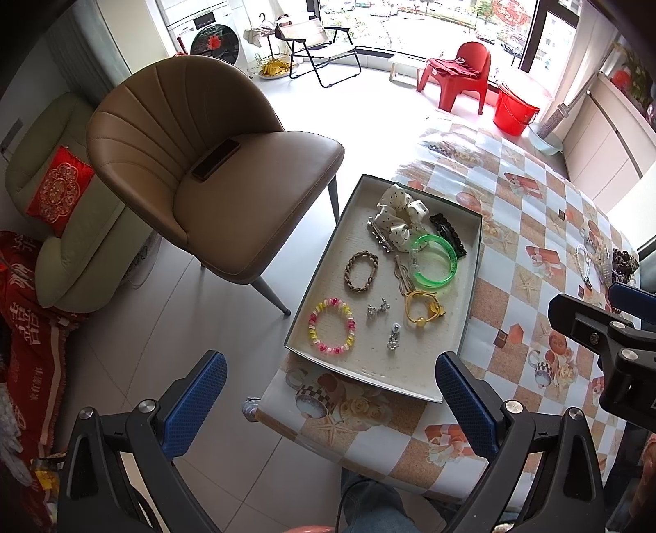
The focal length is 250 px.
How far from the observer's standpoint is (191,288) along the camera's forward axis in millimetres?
1001

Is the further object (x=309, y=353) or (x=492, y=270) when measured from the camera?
(x=492, y=270)

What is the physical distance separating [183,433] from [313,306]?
0.920 ft

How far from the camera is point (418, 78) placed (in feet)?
4.48

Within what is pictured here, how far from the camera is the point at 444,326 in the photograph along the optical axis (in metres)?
0.32

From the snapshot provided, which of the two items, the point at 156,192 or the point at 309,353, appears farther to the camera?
the point at 156,192

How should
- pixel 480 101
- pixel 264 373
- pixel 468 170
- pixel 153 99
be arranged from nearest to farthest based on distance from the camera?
pixel 468 170 → pixel 153 99 → pixel 264 373 → pixel 480 101

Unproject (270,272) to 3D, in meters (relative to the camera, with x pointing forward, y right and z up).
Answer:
(1.003, -0.245, 0.032)

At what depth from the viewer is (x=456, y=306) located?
13.09 inches

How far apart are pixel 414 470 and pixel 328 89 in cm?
208.8

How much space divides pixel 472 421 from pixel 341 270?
0.980 ft

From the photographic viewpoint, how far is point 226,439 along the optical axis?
77.7 centimetres

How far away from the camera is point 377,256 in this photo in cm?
35.8

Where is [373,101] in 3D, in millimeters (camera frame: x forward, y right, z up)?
(1395, 287, 1214)

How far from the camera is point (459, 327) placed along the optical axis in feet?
1.02

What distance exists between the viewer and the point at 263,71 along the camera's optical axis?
168.7cm

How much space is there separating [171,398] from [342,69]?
7.896 ft

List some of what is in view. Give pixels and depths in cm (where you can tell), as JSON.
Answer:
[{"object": "pink-yellow bead bracelet", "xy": [331, 326]}, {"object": "green bangle", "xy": [435, 261]}, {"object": "brown braided bracelet", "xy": [361, 272]}, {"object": "polka-dot scrunchie", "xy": [400, 217], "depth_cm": 37.1}, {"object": "shallow grey tray", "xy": [469, 281], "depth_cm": 32.8}, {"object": "brown chair", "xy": [213, 164], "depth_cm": 64.0}]
